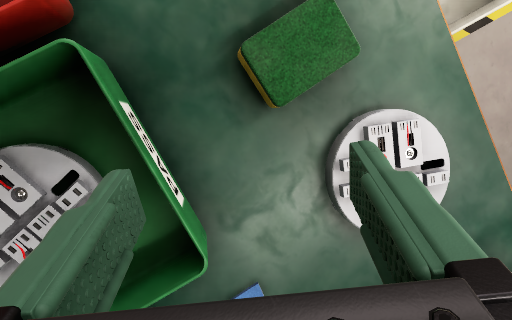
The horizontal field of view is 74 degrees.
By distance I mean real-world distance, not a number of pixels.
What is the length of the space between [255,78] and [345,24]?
0.304ft

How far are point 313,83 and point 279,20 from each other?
0.201ft

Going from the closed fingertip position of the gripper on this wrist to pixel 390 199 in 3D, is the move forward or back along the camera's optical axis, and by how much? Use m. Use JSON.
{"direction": "back", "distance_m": 0.049}

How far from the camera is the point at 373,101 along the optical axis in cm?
34.8

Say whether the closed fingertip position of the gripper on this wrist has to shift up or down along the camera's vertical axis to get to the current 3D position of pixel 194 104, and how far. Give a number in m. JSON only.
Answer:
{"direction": "up", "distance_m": 0.062}

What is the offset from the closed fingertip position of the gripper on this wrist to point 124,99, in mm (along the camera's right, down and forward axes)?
(-105, -61, 134)

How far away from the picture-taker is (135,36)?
0.999 feet

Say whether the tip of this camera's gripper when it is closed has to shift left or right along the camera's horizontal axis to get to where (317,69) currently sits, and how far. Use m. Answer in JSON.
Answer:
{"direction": "right", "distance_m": 0.061}

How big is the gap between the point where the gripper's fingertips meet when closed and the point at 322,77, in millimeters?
184

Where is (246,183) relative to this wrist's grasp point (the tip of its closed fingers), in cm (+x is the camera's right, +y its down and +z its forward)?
(-0.3, 1.3, 18.3)

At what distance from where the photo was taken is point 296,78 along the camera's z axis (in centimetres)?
30.0

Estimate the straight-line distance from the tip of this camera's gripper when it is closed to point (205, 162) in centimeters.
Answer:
17.9

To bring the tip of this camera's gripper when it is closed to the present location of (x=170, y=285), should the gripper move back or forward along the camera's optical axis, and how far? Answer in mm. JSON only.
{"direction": "forward", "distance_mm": 119}

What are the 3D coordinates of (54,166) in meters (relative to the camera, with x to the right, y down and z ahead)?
(-0.170, 0.005, 0.286)

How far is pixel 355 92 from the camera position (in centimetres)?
34.3

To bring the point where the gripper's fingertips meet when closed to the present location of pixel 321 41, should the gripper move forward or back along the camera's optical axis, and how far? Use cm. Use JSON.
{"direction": "forward", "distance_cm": 14.6}

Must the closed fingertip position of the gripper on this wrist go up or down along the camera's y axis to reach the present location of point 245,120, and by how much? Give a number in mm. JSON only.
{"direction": "up", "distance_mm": 48}

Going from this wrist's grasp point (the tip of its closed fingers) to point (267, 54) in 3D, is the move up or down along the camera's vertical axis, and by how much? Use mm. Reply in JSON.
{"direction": "up", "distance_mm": 101}

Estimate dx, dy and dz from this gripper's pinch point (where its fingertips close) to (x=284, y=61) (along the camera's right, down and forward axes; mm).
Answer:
(31, -96, 143)

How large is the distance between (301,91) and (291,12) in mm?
67
